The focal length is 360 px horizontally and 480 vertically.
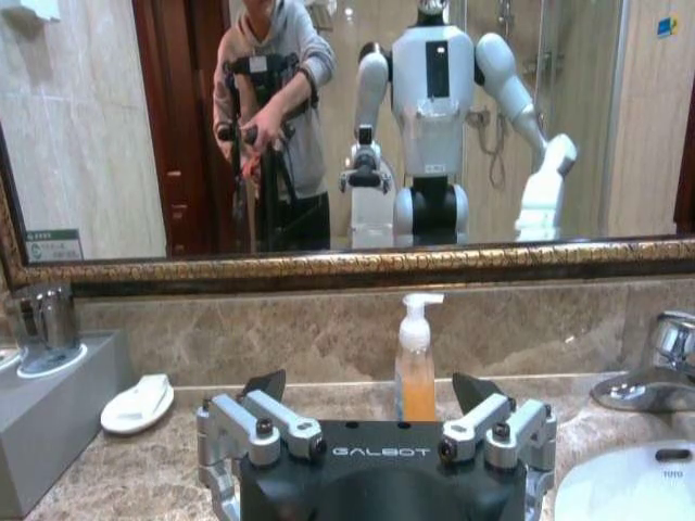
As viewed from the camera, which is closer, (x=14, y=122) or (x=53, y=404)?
(x=53, y=404)

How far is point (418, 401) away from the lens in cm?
38.4

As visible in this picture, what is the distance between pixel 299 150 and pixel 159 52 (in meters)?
0.706

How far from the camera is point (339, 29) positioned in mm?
2271

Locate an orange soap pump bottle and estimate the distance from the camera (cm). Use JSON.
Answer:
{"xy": [415, 375], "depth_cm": 38.6}

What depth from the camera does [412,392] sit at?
38.6cm

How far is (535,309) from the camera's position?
0.470m

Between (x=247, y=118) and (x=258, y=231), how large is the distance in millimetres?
304

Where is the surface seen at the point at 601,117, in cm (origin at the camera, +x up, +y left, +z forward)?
(58.1, -131.8, 180.4)

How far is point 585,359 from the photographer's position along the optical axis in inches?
18.85

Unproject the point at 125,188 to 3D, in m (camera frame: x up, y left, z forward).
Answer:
(0.137, 0.533, 0.818)

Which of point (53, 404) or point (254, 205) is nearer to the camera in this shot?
point (53, 404)

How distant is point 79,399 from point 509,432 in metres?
0.490

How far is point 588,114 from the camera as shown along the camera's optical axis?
1890 millimetres

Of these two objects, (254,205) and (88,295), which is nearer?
(88,295)

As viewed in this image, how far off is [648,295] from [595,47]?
6.138 ft

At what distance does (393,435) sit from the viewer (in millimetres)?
119

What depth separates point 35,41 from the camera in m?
0.623
